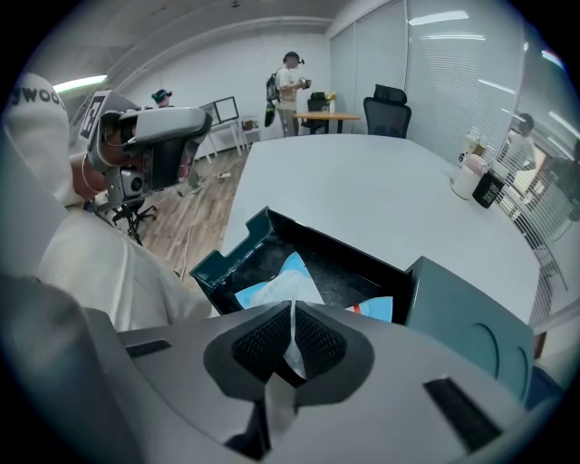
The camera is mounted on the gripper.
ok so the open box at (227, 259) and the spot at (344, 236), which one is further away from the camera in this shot The spot at (344, 236) sits farther back.
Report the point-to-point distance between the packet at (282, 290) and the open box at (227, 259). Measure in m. Around 0.086 meters, point to point.
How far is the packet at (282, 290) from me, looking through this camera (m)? I'd say 0.118 meters.
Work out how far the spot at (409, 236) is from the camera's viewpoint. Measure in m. It's about 0.189 meters away.
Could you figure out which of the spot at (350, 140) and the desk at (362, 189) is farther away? Farther: the spot at (350, 140)
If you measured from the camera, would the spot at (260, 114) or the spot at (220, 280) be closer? The spot at (220, 280) is closer.
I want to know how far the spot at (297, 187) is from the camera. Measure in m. The spot at (297, 187) sits about 0.298 meters away.
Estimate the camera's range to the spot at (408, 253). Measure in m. Roughly 0.171 meters.
